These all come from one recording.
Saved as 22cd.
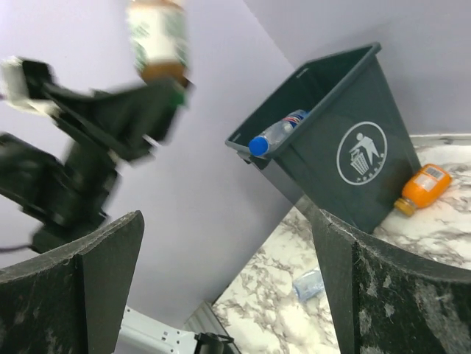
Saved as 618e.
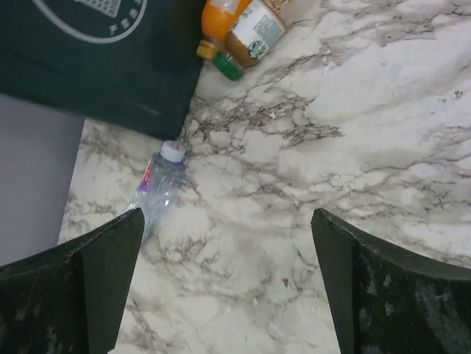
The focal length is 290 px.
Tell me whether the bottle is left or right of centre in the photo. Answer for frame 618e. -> Left.
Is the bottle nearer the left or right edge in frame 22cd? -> Right.
